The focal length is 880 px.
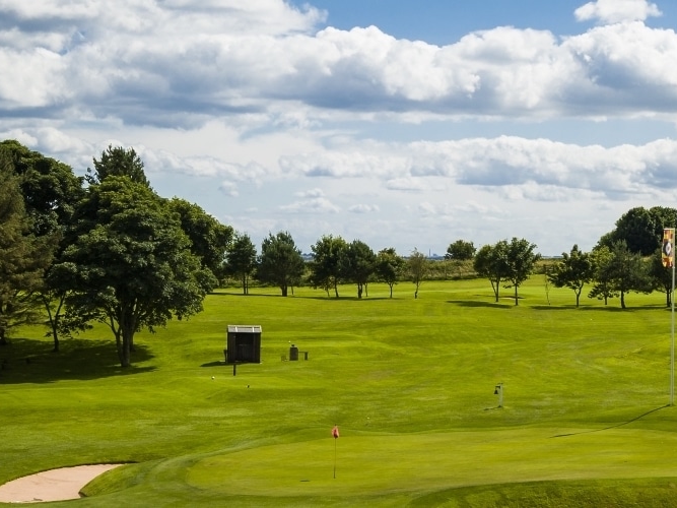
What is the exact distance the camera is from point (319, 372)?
6779cm

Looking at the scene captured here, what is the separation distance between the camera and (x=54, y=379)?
6918 cm

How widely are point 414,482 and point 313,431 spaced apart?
39.2 feet

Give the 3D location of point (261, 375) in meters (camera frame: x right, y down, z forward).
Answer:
(-5.69, 8.96, 65.37)

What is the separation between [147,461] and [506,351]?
47.6 m

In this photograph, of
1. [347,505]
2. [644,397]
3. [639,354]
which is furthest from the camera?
[639,354]

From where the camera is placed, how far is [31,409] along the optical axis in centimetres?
5103

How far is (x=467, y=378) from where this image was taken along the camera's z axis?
209ft

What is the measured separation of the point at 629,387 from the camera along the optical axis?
57461mm

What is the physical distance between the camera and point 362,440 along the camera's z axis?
36768 millimetres

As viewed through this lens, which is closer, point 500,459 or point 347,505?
point 347,505

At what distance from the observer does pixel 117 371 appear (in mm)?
73863

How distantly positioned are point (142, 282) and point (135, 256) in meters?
2.27

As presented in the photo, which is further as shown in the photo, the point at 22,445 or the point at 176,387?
the point at 176,387

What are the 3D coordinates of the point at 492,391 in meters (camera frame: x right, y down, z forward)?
(9.94, 8.86, 56.76)

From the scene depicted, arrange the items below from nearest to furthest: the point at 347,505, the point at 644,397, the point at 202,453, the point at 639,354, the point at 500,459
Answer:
the point at 347,505 < the point at 500,459 < the point at 202,453 < the point at 644,397 < the point at 639,354

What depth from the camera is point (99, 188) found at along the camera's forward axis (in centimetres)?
8017

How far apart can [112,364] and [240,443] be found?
41128 mm

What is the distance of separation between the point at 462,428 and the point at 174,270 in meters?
40.9

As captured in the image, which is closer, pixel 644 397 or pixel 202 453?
pixel 202 453

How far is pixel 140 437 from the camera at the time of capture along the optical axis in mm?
44038

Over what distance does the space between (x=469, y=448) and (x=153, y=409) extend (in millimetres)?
23577

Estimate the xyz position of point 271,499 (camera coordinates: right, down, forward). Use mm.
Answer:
(-1955, 7160, 25854)
